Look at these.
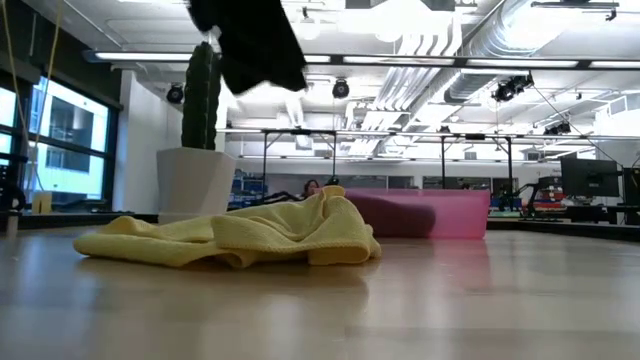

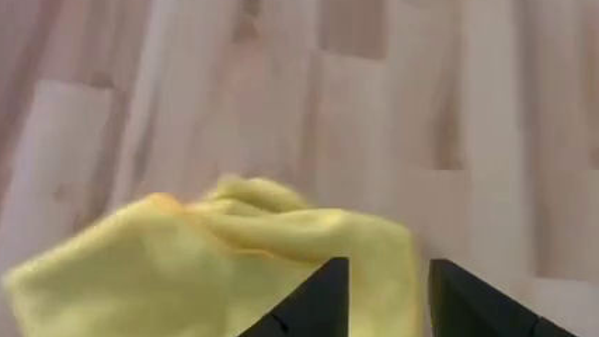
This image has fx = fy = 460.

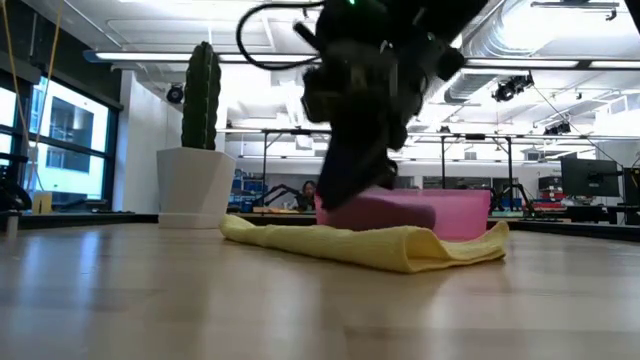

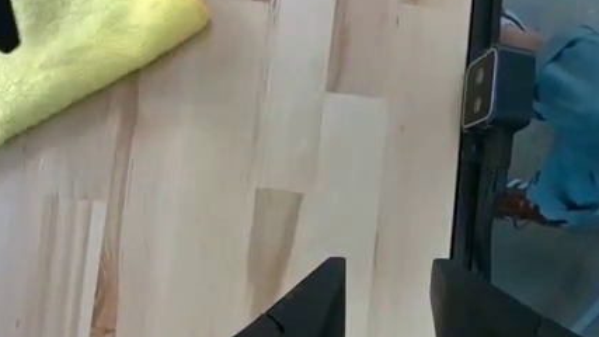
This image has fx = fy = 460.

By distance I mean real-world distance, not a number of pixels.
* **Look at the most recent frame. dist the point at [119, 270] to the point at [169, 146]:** 0.085 meters
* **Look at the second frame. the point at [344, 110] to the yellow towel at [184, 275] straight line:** 0.119 meters
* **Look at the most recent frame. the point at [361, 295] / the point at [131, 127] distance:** 0.187 meters
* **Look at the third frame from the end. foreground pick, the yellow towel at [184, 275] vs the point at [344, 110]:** the yellow towel at [184, 275]
